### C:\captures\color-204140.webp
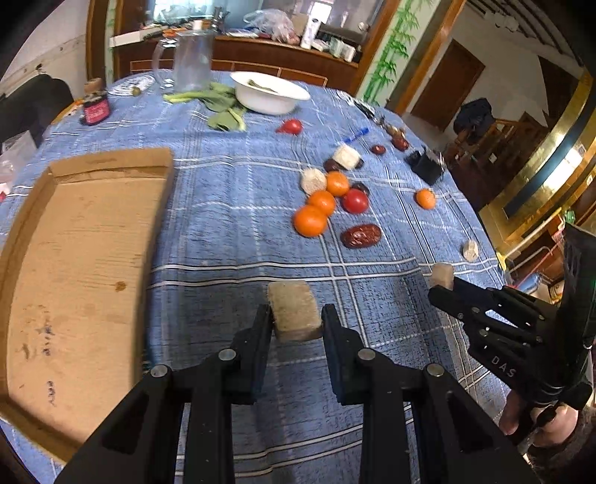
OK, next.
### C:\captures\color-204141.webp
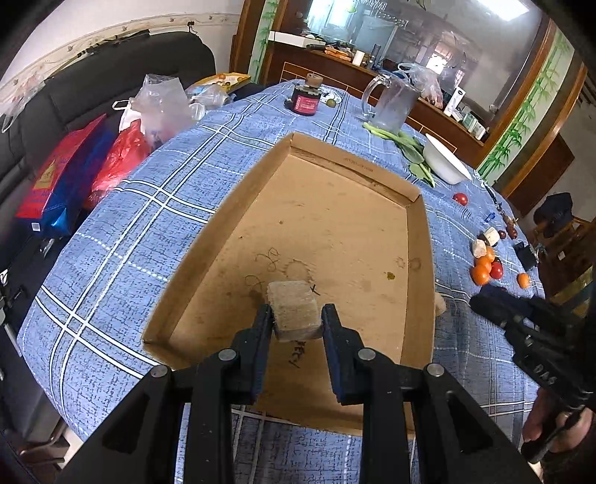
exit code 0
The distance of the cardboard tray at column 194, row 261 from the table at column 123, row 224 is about 99 millimeters.
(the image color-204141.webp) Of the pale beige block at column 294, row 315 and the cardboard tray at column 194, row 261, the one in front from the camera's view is the pale beige block.
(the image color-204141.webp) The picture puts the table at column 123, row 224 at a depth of 175 millimeters.
